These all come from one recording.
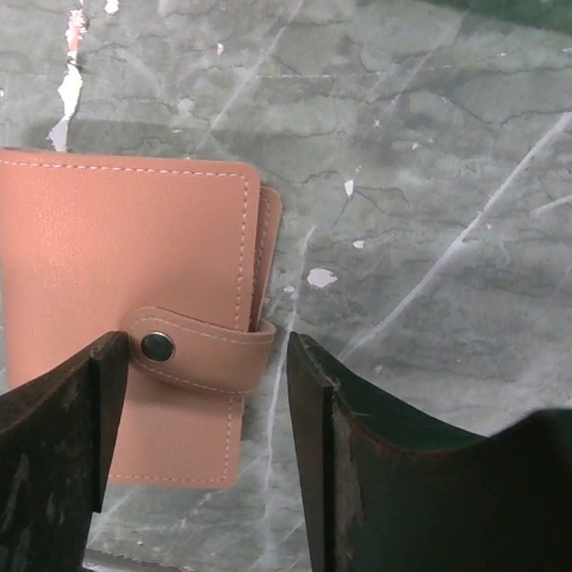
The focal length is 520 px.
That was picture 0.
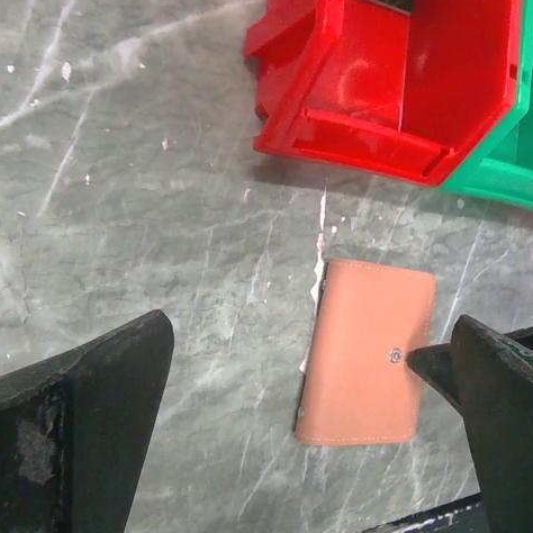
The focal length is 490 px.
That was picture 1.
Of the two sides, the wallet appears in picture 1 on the right.
